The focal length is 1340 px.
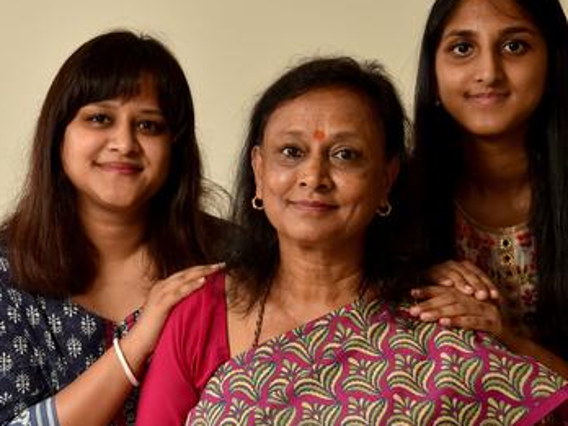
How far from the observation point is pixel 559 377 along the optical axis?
2.08 meters

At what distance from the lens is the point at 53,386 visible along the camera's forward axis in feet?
8.17

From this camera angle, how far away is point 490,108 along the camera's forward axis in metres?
2.38

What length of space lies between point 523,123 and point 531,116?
20 mm

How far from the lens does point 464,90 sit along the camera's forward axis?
7.89ft

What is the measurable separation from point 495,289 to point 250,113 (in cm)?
50

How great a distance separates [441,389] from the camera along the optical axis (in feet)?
6.69

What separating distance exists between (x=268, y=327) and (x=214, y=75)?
1610 mm

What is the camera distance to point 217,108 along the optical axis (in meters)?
3.67

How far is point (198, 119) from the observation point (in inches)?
144

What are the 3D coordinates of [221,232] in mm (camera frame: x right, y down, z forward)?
(-123, 38, 2628)

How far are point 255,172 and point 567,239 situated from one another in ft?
1.94

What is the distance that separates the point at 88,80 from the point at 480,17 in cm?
72

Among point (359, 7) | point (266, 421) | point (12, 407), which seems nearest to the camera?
point (266, 421)

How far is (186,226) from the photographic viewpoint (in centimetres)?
260

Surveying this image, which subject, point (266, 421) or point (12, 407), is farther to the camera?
point (12, 407)

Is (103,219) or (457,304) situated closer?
(457,304)

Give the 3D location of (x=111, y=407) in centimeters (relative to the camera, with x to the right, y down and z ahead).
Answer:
(-30, 34, 234)

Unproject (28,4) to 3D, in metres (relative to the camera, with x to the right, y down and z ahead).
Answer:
(-0.72, -0.59, 3.74)

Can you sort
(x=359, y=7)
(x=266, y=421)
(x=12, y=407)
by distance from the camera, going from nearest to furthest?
(x=266, y=421) < (x=12, y=407) < (x=359, y=7)

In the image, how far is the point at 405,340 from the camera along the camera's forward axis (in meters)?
2.09

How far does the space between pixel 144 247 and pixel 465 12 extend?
0.76 m

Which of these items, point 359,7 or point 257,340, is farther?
point 359,7
